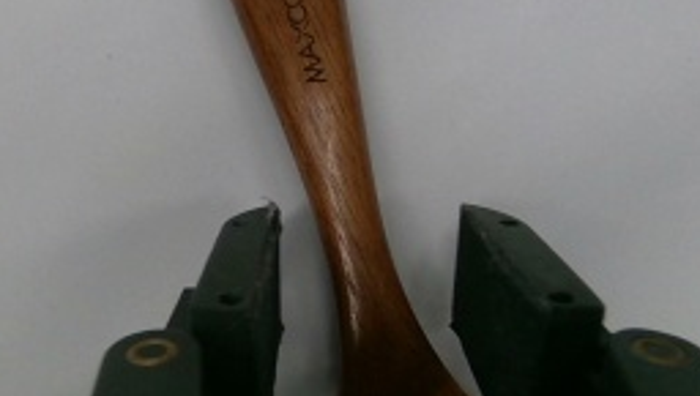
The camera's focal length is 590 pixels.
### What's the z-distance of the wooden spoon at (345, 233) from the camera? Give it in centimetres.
Roughly 10 centimetres.

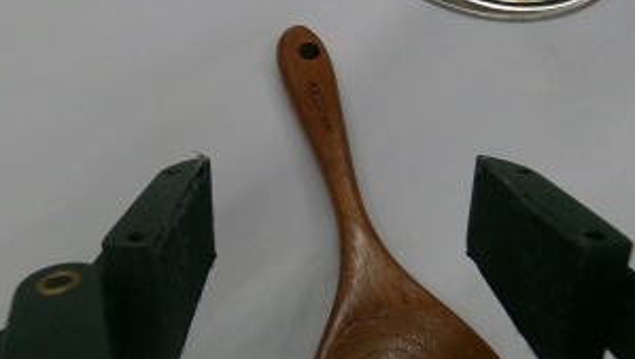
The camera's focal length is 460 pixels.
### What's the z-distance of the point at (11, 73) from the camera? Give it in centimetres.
Roughly 20 centimetres.

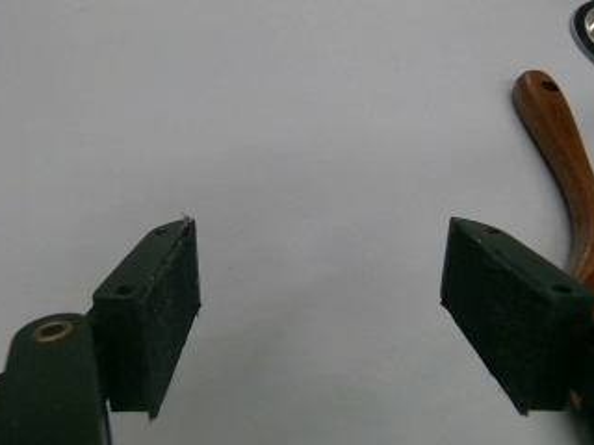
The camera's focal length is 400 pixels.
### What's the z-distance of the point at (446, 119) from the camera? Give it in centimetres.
Roughly 21 centimetres.

